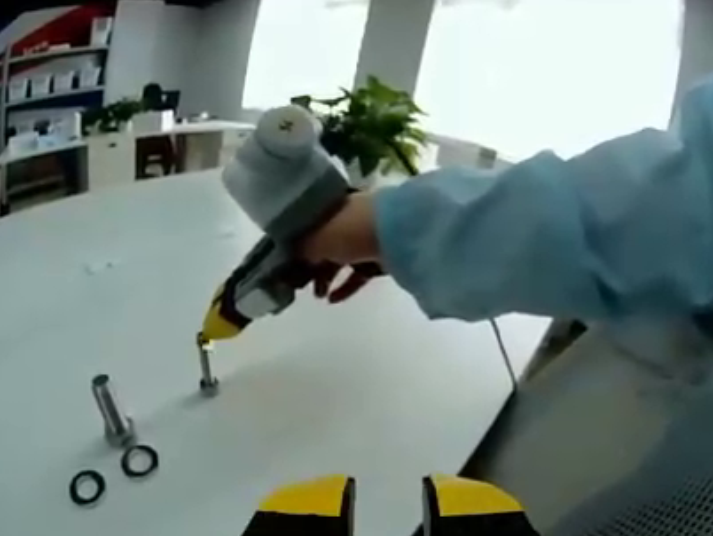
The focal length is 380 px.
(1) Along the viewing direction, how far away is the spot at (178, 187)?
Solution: About 1.01m
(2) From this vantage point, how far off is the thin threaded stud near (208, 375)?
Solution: About 0.33m
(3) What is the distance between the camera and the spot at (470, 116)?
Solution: About 2.50m
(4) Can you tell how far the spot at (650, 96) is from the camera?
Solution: About 1.60m
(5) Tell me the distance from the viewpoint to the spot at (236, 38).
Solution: About 4.14m
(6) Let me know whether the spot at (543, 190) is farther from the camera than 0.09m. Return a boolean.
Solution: True
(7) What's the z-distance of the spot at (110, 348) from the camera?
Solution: About 0.36m
